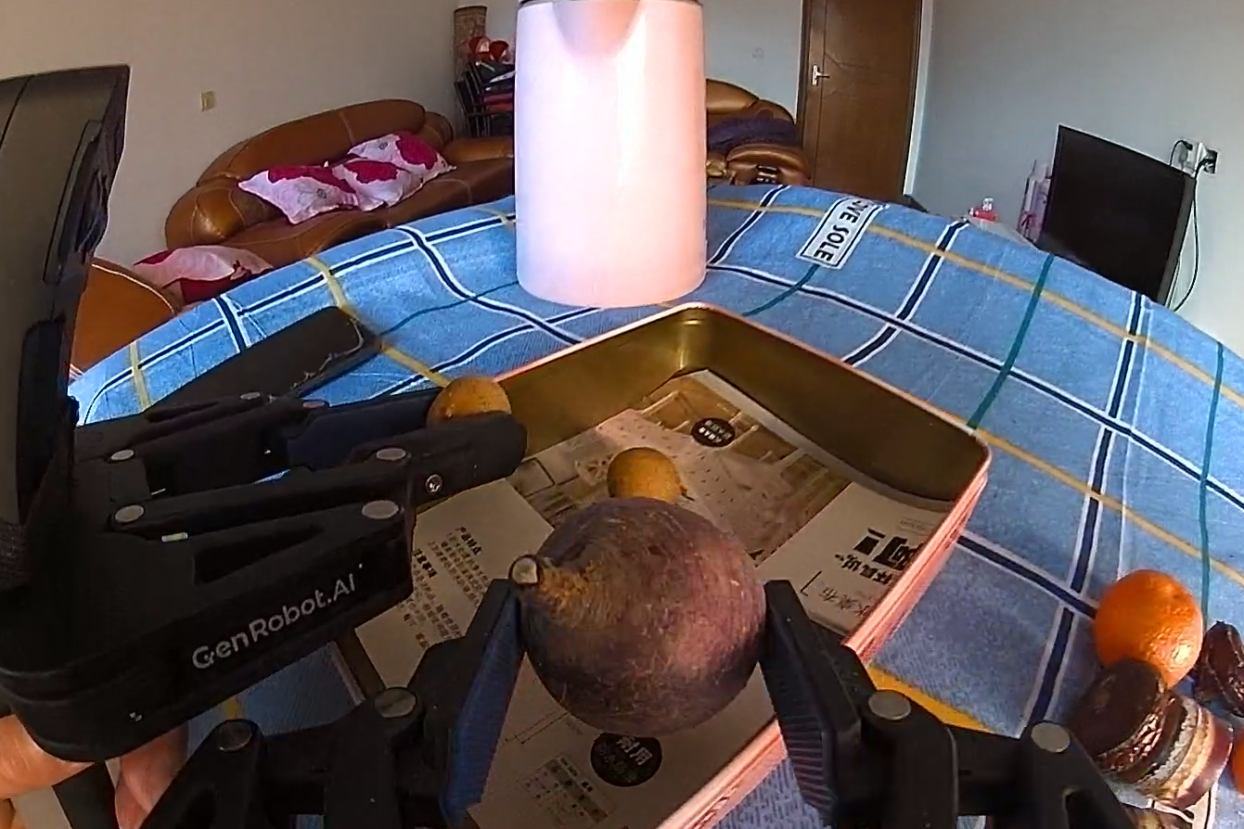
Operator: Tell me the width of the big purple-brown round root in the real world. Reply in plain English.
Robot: The width across the big purple-brown round root works out to 4.5 cm.
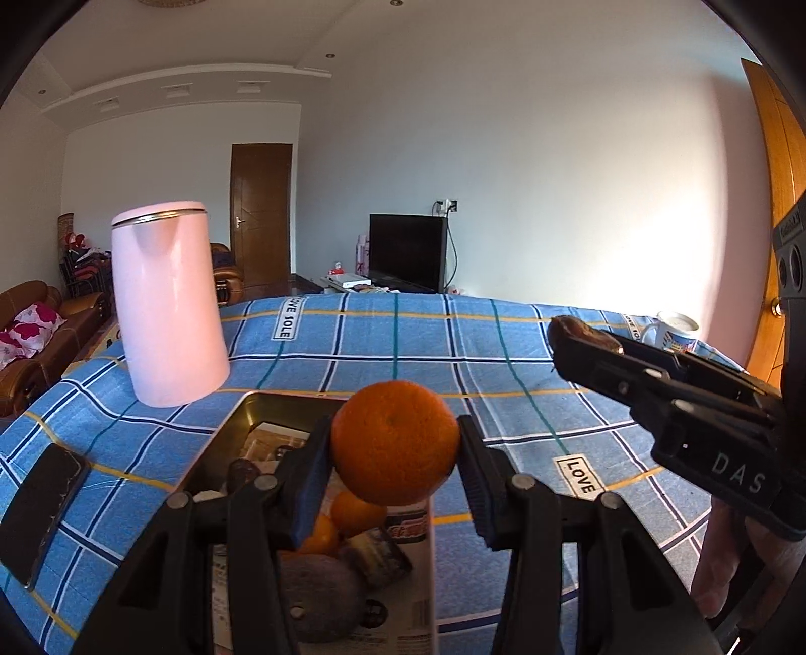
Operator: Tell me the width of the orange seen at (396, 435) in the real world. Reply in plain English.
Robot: The width across the orange seen at (396, 435) works out to 4.3 cm.
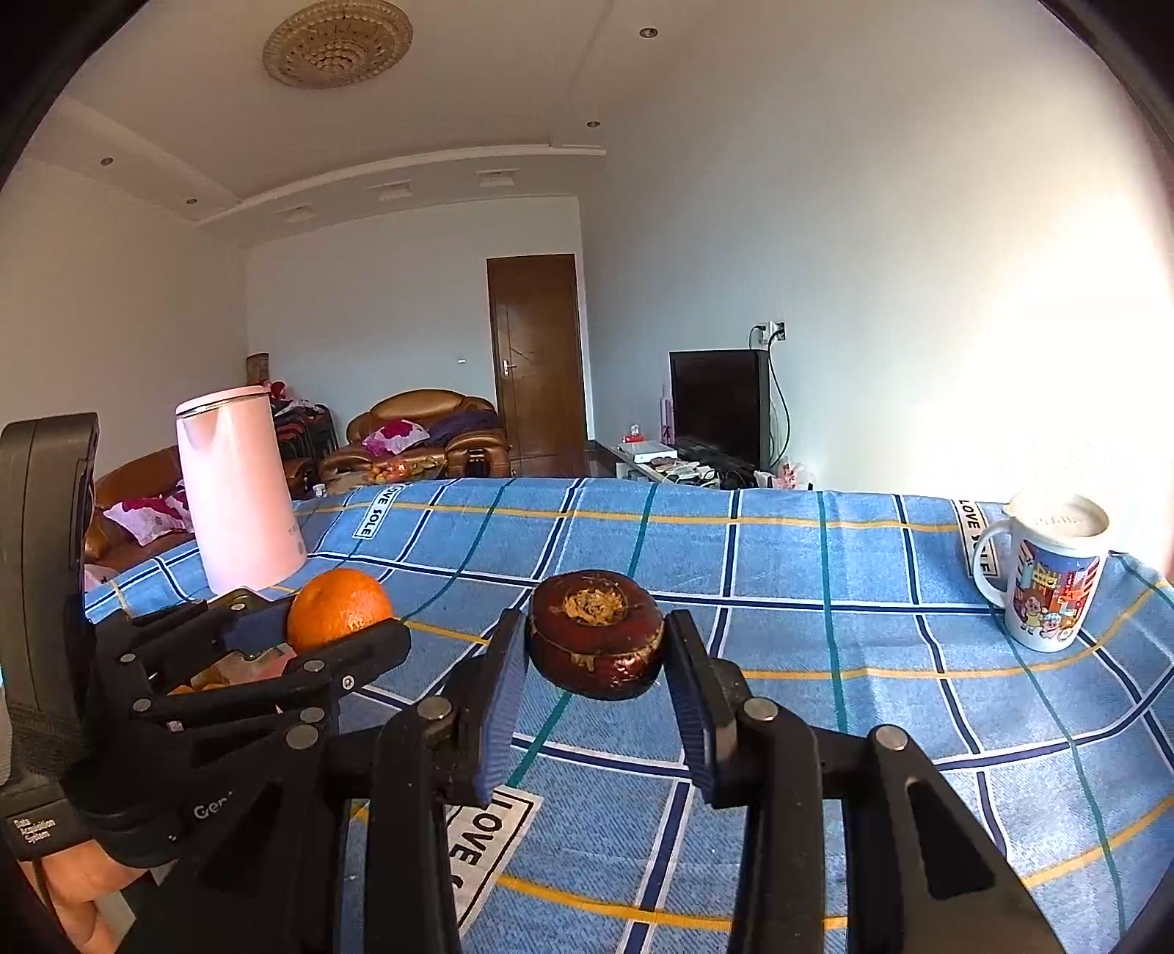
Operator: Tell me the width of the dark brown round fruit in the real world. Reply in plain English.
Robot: The width across the dark brown round fruit works out to 3.4 cm.
